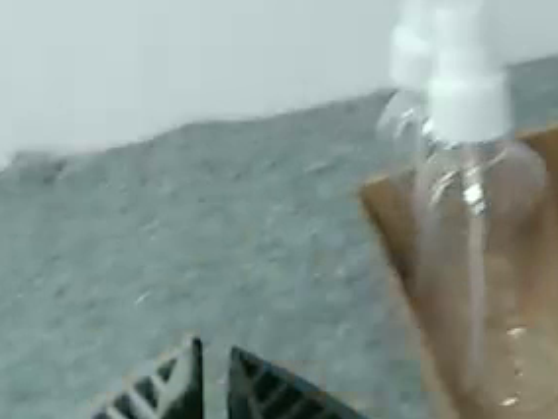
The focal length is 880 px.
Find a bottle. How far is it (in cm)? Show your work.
Pixel: (488, 223)
Endpoints: (422, 203), (553, 196)
Apparent span = sqrt((553 - 422)**2 + (203 - 196)**2) = 131 px
Real span ~ 3.9 cm
Distance from the camera = focal length * real span / apparent span = 880 * 3.9 / 131 = 26.2 cm
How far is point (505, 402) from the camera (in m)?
0.306
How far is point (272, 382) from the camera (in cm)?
12.1
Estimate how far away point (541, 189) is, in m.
0.262
